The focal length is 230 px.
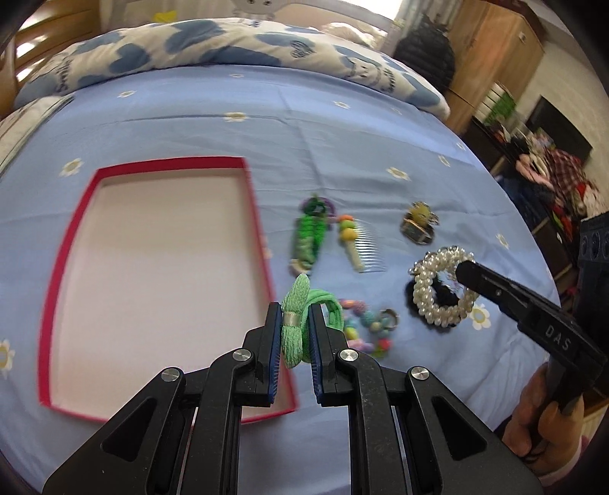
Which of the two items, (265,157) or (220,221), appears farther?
(265,157)

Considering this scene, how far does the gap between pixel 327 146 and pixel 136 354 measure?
0.418m

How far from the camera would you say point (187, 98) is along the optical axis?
0.408 meters

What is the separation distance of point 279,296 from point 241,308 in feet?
0.125

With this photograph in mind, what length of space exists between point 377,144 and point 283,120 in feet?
0.708

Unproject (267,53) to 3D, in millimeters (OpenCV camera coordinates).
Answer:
(-91, -668, 584)

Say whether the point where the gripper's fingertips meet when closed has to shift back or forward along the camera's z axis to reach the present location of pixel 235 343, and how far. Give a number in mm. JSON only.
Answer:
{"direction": "forward", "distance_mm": 48}

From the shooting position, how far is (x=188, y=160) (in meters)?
0.267

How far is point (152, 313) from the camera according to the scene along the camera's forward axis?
0.564 feet

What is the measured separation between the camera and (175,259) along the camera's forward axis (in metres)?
0.210

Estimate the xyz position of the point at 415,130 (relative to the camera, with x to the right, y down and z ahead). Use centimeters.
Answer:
(41.8, -41.3, 65.1)

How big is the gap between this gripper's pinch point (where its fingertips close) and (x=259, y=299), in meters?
0.083

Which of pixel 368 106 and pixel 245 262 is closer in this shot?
pixel 245 262

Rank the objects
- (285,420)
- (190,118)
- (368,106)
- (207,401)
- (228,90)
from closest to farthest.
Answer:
(207,401) < (285,420) < (190,118) < (228,90) < (368,106)

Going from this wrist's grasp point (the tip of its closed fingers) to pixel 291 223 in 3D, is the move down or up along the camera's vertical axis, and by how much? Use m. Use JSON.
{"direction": "up", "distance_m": 0.067}

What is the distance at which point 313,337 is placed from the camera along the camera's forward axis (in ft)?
0.306

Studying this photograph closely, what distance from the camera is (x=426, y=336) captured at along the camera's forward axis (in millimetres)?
221

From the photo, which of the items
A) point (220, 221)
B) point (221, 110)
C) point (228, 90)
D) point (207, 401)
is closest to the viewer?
point (207, 401)

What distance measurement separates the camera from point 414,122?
713 millimetres

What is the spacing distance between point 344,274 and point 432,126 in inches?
35.98

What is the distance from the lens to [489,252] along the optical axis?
36.0cm

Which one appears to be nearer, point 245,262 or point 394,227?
point 245,262

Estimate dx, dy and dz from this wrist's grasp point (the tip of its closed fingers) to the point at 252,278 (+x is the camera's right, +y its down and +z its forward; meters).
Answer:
(-0.039, -0.009, 0.087)

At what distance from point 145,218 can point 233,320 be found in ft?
0.509

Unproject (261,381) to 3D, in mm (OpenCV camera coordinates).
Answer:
(-11, 44, 71)

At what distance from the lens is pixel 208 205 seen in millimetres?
259

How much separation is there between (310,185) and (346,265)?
0.131 metres
